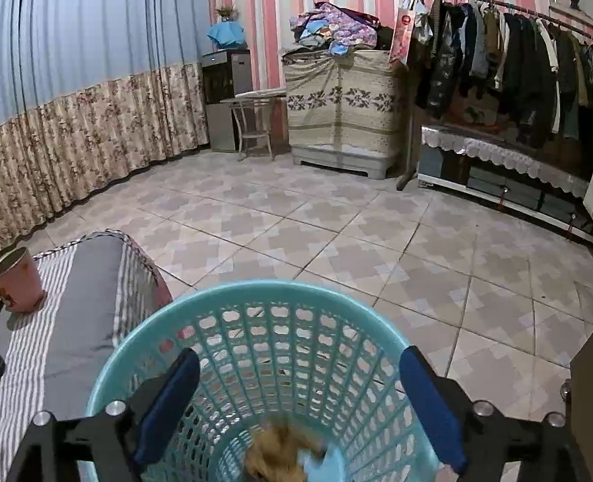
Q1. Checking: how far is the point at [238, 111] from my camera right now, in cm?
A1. 246.1

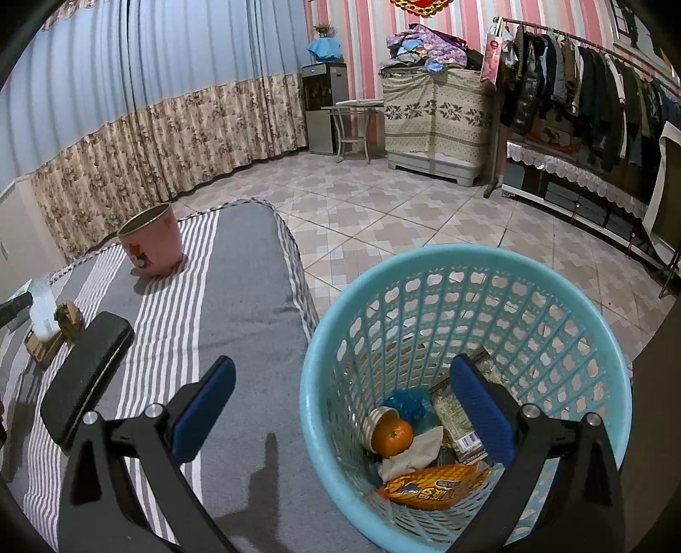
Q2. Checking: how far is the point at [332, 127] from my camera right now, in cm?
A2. 232.8

